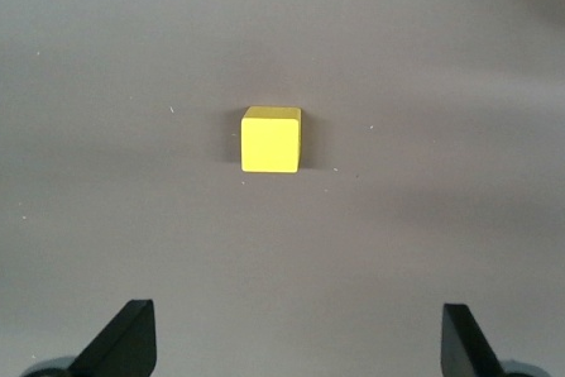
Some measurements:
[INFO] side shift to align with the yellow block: 1.6in to the left
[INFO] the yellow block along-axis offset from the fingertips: 10.5in
